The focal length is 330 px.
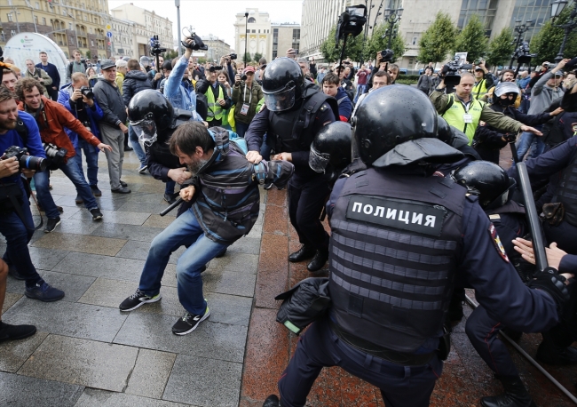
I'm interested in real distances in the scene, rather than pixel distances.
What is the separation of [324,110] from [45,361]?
311cm

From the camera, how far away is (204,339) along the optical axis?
8.81 feet

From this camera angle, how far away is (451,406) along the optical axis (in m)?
2.24

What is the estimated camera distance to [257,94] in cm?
686

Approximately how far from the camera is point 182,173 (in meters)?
2.93

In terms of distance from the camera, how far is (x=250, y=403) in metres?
2.18

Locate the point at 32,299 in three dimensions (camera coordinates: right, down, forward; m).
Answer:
(-2.37, 0.89, 3.05)

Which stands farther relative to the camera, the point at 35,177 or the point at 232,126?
the point at 232,126

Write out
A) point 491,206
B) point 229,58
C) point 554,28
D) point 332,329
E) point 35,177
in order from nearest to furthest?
point 332,329 → point 491,206 → point 35,177 → point 229,58 → point 554,28

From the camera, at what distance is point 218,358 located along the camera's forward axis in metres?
2.51

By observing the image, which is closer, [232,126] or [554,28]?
[232,126]

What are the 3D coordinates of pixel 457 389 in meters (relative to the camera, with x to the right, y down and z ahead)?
(1.22, 1.34, 2.37)

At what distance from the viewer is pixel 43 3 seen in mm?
56906

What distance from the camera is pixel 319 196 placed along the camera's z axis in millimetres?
3414

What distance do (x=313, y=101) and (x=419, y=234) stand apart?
7.65ft

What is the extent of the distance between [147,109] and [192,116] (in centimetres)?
66

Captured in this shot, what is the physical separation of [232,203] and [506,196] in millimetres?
2015

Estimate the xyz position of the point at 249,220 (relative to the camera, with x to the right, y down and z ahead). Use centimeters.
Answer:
(-32, 14, 269)

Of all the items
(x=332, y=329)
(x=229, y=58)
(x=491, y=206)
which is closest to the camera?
(x=332, y=329)

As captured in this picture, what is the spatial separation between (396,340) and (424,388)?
0.96 ft

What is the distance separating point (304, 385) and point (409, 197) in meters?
1.09

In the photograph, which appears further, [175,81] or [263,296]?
[175,81]

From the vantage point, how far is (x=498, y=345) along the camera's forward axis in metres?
2.19
